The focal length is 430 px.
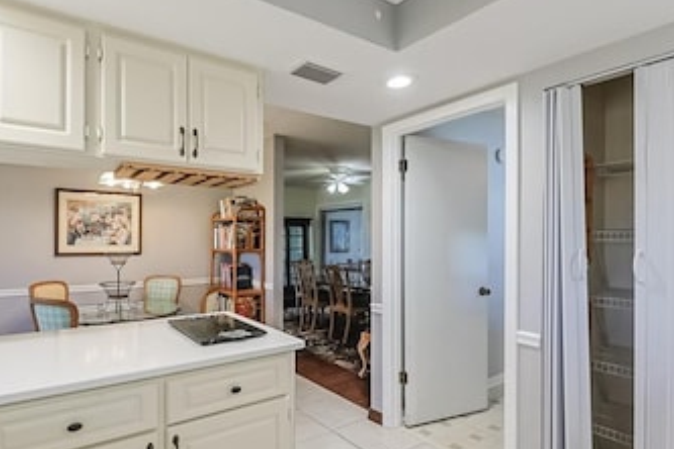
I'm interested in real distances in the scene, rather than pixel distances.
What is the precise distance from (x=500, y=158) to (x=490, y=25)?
89.5 inches

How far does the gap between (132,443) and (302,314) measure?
489cm

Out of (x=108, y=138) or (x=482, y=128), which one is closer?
(x=108, y=138)

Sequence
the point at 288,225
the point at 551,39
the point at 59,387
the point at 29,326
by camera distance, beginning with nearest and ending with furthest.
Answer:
1. the point at 59,387
2. the point at 551,39
3. the point at 29,326
4. the point at 288,225

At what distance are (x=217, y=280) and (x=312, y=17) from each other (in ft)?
12.8

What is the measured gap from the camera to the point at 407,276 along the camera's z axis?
9.99 feet

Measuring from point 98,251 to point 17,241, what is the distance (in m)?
0.75

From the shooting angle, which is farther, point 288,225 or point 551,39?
point 288,225

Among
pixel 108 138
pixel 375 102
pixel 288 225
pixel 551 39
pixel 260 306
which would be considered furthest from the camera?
pixel 288 225

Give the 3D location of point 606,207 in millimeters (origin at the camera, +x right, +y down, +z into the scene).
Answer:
(1498, -83, 2768)

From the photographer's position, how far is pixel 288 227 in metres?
8.83

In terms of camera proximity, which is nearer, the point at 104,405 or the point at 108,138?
the point at 104,405

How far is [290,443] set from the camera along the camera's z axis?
5.60 ft

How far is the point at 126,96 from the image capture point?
5.37 feet

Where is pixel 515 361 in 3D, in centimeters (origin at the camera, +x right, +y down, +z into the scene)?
(88, 73, 238)

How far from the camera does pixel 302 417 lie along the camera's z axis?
312cm

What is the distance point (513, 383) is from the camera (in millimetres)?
2374

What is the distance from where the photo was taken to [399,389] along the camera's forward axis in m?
3.02

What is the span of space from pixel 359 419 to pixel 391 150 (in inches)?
77.3

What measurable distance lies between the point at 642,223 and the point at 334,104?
1653mm

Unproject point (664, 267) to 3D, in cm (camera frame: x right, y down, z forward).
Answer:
(126, 19, 193)

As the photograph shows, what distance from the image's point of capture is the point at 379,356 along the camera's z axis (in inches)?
124

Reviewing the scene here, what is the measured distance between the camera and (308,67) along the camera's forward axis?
6.97 feet
